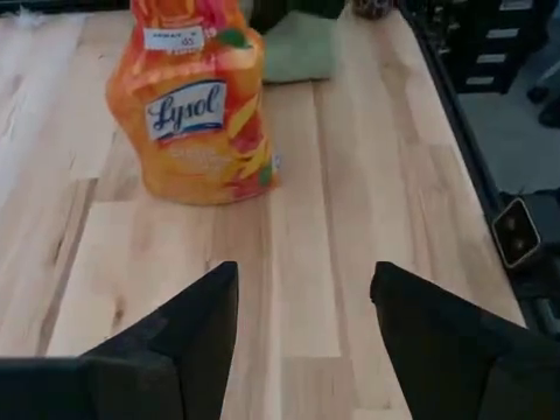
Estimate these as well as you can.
Estimate how far from the lens the point at <118, 30> is. Report lengths in m. -> 0.540
How do the point at <307, 72> and the point at <484, 287> compare, which is closer to the camera? -> point at <484, 287>
Checking: how far is the point at <263, 211> from my camera right now, in m? -> 0.357
Which sits further from the lens, the point at <287, 211> or the point at <531, 170>? -> point at <531, 170>
